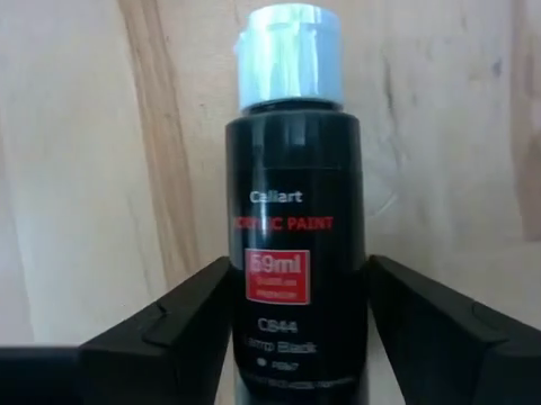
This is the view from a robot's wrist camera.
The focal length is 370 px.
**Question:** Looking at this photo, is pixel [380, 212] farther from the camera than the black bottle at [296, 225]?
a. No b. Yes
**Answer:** b.

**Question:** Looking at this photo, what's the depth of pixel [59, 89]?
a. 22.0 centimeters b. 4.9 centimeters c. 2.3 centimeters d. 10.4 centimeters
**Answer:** d.

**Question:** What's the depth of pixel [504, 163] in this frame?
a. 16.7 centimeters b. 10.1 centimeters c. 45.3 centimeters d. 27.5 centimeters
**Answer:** b.

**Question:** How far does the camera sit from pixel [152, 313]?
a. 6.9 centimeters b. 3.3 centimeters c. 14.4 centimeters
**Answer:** a.

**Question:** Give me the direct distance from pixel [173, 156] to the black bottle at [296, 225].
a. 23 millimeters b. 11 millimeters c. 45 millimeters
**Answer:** c.

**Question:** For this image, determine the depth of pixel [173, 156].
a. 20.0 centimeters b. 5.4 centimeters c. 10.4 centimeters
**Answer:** c.

